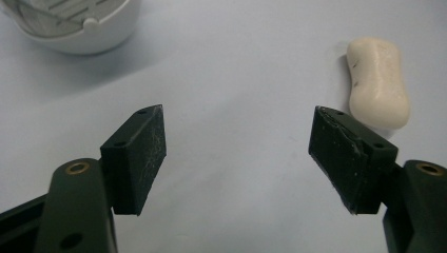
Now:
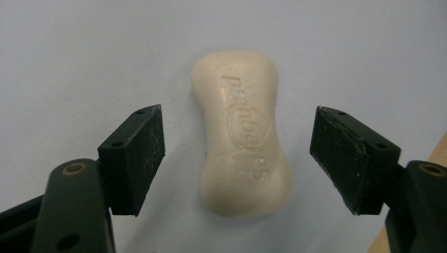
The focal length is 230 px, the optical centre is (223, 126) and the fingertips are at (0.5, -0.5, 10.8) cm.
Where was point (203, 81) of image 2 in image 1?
[363, 46]
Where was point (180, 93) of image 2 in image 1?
[332, 58]
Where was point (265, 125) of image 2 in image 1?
[399, 74]
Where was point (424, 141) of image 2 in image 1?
out of view
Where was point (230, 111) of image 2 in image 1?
[380, 62]
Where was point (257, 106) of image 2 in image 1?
[395, 64]
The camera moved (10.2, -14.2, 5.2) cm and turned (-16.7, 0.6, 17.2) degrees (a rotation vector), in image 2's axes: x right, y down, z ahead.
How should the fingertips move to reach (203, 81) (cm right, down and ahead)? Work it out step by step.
In image 1: (363, 46)
Lens distortion: small
Corrected for the turn = (363, 46) rotated by (16.7, -0.6, -17.2) degrees = (340, -87)
Parallax in y = -87 − 81 = -168 px
Pixels from centre = -87 − 126 = -213 px
Depth = (focal length × move down − pixels from centre × move ahead) ÷ parallax = (230 × (-14.2) − (-213) × 5.2) ÷ (-168) = (-3266 − (-1107.6)) ÷ (-168) = -2158.4 ÷ (-168) = 12.8 cm
Right of the camera = (x − centre x) × depth ÷ focal length = (203 − 223) × 12.8 ÷ 230 = -1.1 cm
Down from the camera = (y − centre y) × depth ÷ focal length = (81 − 126) × 12.8 ÷ 230 = -2.5 cm
From the fingertips = (right, down, depth) − fingertips = (-1.1, -2.5, 12.8) − (0.5, -0.5, 10.8) = (-1.6, -2.0, 2.0) cm
Between the fingers? no
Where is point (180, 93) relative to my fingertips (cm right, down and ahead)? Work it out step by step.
In image 1: (332, 58)
Lens distortion: small
Corrected for the turn = (332, 58) rotated by (16.7, -0.6, -17.2) degrees = (307, -59)
Parallax in y = -59 − 93 = -152 px
Pixels from centre = -59 − 126 = -185 px
Depth = (focal length × move down − pixels from centre × move ahead) ÷ parallax = (230 × (-14.2) − (-185) × 5.2) ÷ (-152) = (-3266 − (-962)) ÷ (-152) = -2304 ÷ (-152) = 15.2 cm
Right of the camera = (x − centre x) × depth ÷ focal length = (180 − 223) × 15.2 ÷ 230 = -2.8 cm
Down from the camera = (y − centre y) × depth ÷ focal length = (93 − 126) × 15.2 ÷ 230 = -2.2 cm
From the fingertips = (right, down, depth) − fingertips = (-2.8, -2.2, 15.2) − (0.5, -0.5, 10.8) = (-3.3, -1.7, 4.4) cm
Between the fingers? no
